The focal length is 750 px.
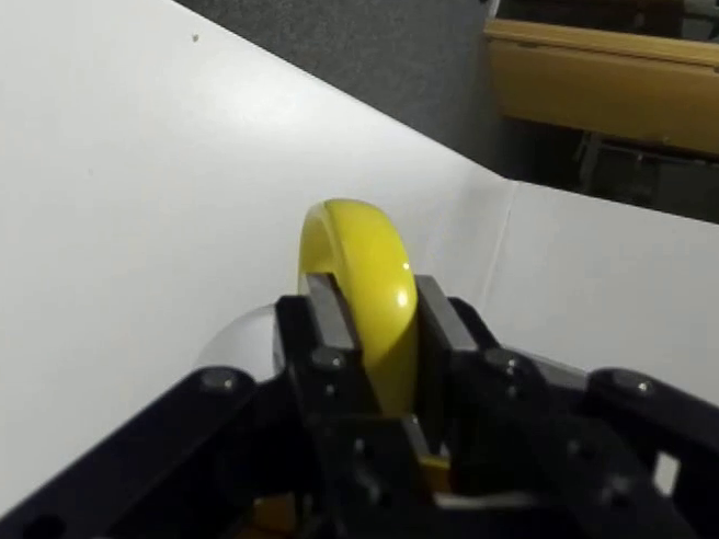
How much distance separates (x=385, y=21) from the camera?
2.94m

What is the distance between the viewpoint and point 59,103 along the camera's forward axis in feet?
1.20

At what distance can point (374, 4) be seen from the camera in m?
2.79

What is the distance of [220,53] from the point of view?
0.49 m

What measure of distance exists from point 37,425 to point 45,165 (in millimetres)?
157

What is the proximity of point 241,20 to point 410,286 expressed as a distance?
203.4cm

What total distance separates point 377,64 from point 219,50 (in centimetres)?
260.2

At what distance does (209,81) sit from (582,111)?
4.52 meters

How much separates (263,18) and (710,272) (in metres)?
1.36

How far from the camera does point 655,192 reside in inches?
210.45

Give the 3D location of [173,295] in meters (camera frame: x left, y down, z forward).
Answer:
(0.131, 0.018, 0.517)

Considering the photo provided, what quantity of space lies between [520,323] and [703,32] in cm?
318.2

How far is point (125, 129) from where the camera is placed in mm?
419

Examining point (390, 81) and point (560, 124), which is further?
point (560, 124)

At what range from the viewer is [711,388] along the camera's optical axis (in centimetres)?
136.2

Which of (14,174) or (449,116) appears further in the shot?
(449,116)

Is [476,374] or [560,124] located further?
[560,124]

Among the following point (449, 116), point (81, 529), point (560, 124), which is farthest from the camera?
point (560, 124)

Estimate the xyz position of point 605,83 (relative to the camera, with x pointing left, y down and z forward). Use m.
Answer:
(-1.300, -1.015, 4.333)

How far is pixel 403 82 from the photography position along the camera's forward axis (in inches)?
129.89

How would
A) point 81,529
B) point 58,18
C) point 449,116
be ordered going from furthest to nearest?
point 449,116, point 58,18, point 81,529

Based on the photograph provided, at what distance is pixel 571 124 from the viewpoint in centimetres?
491.3

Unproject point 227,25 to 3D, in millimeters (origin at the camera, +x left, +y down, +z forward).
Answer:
(360, -669, 1995)
